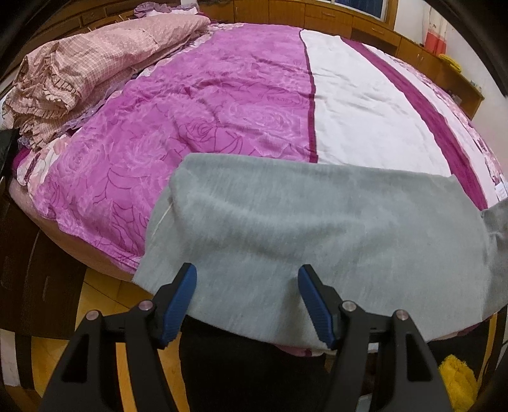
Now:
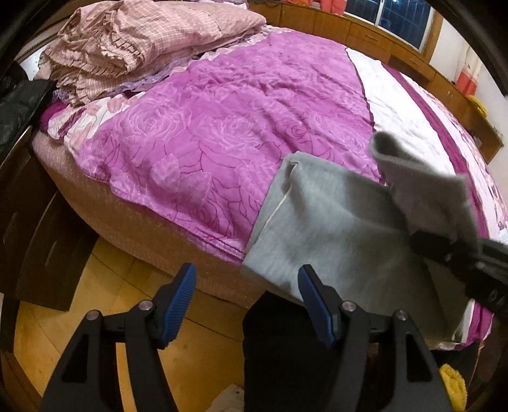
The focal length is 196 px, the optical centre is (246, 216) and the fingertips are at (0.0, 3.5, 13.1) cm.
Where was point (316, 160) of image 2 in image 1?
[208, 158]
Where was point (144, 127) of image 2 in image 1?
[74, 166]
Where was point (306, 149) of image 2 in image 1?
[208, 146]
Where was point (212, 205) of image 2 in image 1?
[116, 228]
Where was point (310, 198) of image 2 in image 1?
[184, 206]
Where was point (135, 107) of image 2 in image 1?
[69, 147]
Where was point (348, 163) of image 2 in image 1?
[263, 148]
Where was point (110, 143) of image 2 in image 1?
[51, 185]
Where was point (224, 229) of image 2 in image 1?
[129, 248]
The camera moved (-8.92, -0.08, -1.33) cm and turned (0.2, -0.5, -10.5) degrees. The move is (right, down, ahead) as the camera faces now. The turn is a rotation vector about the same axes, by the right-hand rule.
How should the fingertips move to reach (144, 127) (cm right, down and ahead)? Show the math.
In image 1: (74, 166)
Lens distortion: too large to triangulate
Estimated depth: about 19.1 cm
Right of the camera: about -12.0 cm
Down from the camera: about -10.4 cm
From the fingertips = (right, down, depth) - fingertips = (-12.0, -10.4, 19.1) - (0.0, 3.5, 13.1) = (-12.0, -13.9, 6.0) cm
If I closed now, would that point be between the fingertips? no
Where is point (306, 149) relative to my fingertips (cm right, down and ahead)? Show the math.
In image 1: (208, 146)
Lens distortion: too large to triangulate
Estimated depth: about 20.0 cm
Right of the camera: about 6.7 cm
Down from the camera: about -7.4 cm
From the fingertips = (right, down, depth) - fingertips = (6.7, -7.4, 20.0) - (0.0, 3.5, 13.1) = (6.7, -10.9, 6.9) cm
If I closed now, would that point be between the fingertips? no
